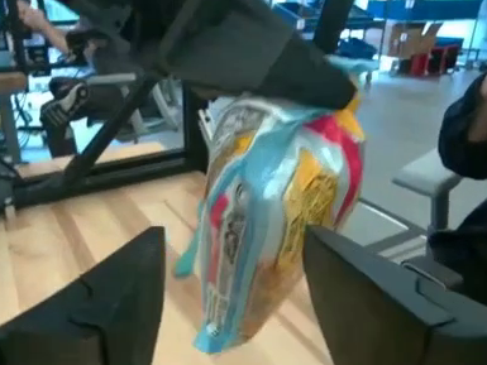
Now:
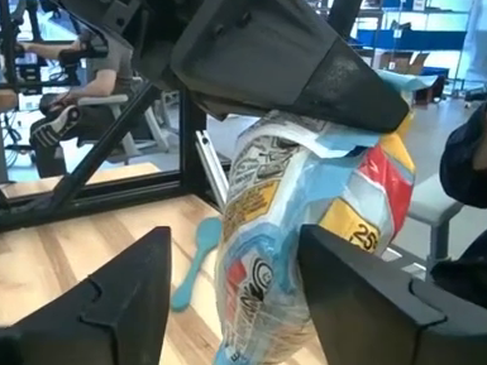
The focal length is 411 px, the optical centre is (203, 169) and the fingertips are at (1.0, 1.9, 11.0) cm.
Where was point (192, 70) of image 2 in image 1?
[176, 63]
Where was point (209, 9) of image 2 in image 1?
[186, 14]
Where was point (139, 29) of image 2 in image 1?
[134, 29]
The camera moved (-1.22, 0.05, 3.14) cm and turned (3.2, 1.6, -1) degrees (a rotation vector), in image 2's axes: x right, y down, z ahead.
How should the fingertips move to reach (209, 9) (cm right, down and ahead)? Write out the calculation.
Same point in image 1: (186, 14)
Lens distortion: small
Without the rotation = (186, 14) rotated by (-3.2, -1.6, 1) degrees = (177, 39)
Disparity in x = 177 - 209 = -32 px
Pixels from centre = 177 - 203 = -26 px
Depth = (focal length * move right - pixels from centre * move ahead) / disparity = (411 * (-1.22) - (-26) * 3.14) / (-32) = (-501.42 - (-81.64)) / (-32) = -419.78 / (-32) = 13.1 cm
Right of the camera = (x - centre x) * depth / focal length = (209 - 203) * 13.1 / 411 = 0.2 cm
Down from the camera = (y - centre y) * depth / focal length = (9 - 169) * 13.1 / 411 = -5.1 cm
Offset = (right, down, depth) - fingertips = (0.2, -5.1, 13.1) - (1.0, 1.9, 11.0) = (-0.8, -7.0, 2.1) cm
If I closed now, would that point be between the fingertips? no
